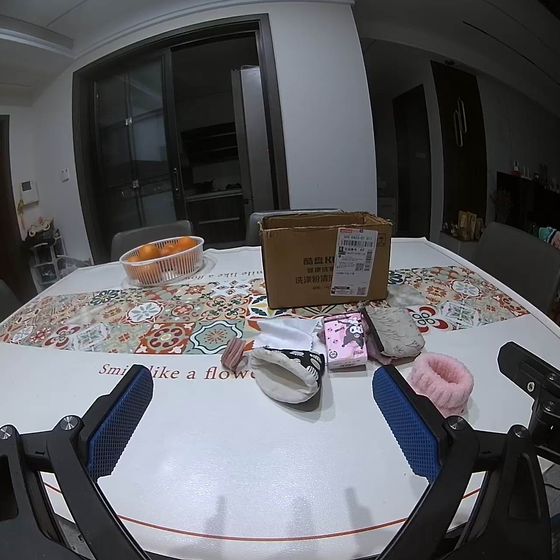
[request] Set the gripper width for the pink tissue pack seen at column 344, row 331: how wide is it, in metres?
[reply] Maybe 0.051 m.
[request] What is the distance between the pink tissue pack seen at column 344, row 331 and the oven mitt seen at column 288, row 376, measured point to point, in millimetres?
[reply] 101 mm or so.
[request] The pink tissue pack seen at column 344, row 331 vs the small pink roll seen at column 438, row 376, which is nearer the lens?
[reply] the small pink roll
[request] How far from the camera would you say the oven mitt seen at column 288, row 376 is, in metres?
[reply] Somewhere near 0.286 m.
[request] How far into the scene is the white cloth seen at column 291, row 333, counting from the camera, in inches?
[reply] Roughly 15.5 in from the viewpoint.
